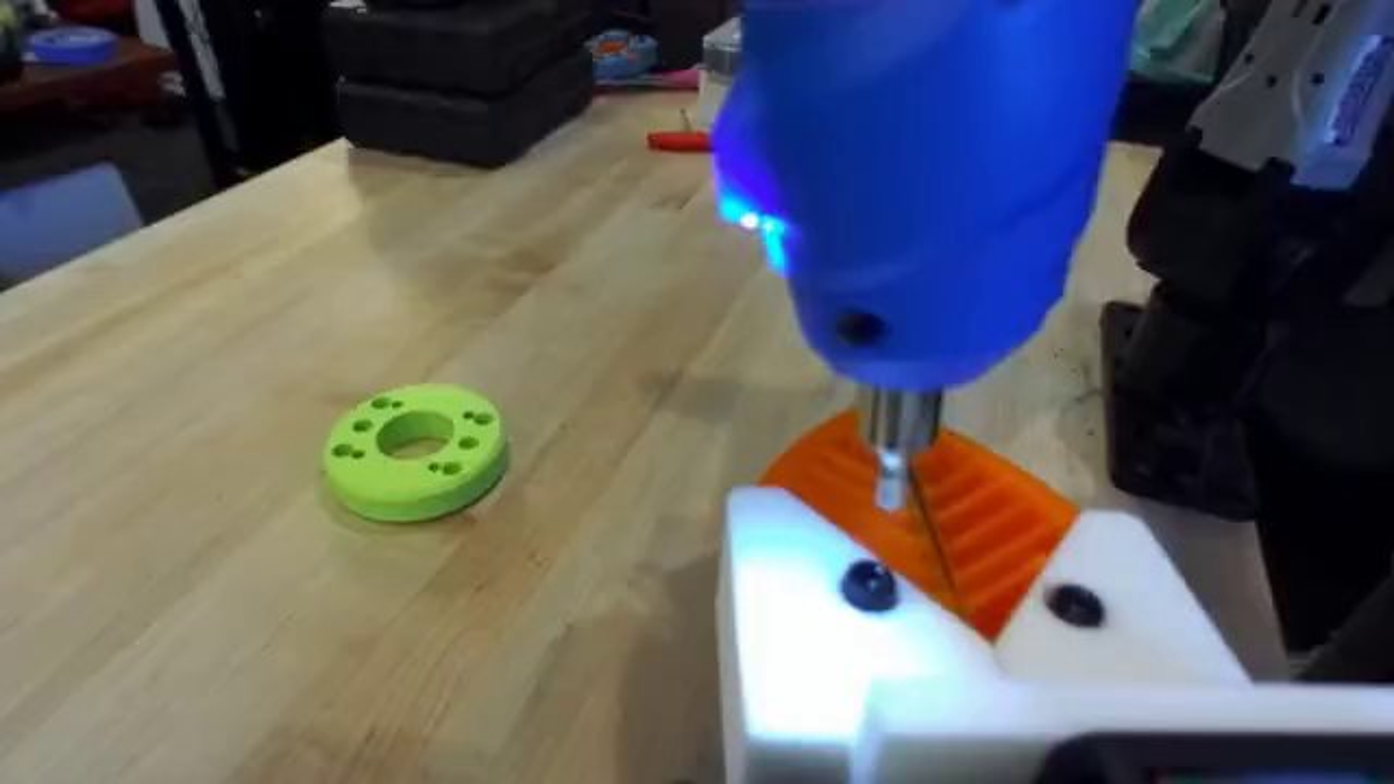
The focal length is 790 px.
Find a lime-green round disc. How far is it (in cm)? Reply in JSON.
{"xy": [419, 445], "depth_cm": 42.0}
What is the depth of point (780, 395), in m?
0.47
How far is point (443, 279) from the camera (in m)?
0.57
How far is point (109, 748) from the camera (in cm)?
28.9
